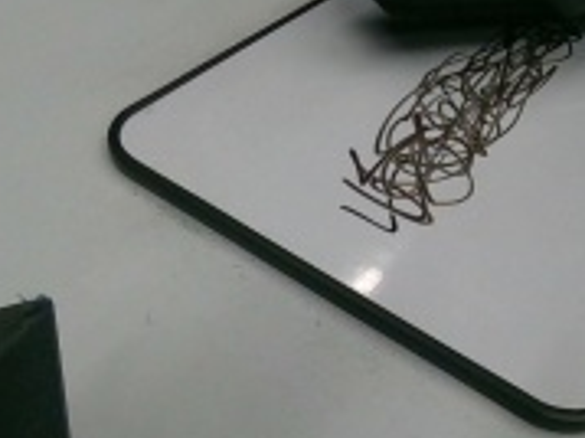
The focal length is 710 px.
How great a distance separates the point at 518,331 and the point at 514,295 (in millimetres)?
12

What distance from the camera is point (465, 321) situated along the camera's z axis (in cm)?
17.1

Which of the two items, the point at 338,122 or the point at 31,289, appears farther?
the point at 338,122

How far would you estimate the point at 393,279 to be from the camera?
0.180 meters

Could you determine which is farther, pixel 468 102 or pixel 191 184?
pixel 468 102

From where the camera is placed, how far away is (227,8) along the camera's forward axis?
0.279m

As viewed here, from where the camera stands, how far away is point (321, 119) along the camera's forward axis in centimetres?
22.5

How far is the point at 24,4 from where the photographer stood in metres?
0.272

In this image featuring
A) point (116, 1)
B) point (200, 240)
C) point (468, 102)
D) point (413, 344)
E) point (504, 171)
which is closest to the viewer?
point (413, 344)

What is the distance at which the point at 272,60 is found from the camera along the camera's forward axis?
0.816 ft

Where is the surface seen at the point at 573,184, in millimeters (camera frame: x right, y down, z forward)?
(85, -10, 209)

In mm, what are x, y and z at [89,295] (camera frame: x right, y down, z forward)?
(-49, 19, 177)

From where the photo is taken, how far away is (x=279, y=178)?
0.206 m

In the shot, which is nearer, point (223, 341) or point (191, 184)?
point (223, 341)

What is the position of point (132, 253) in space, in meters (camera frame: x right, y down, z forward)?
(-0.041, 0.009, 0.187)

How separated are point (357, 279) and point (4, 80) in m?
0.137

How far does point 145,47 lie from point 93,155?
60 mm

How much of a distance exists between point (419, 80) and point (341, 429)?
0.135 m

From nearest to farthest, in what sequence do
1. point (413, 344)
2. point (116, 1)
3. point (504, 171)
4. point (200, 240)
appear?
point (413, 344) → point (200, 240) → point (504, 171) → point (116, 1)

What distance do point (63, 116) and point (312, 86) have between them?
0.258 feet

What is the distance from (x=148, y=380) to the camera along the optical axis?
0.160 m

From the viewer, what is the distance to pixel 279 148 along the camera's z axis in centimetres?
21.5

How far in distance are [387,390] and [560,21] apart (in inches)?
7.35
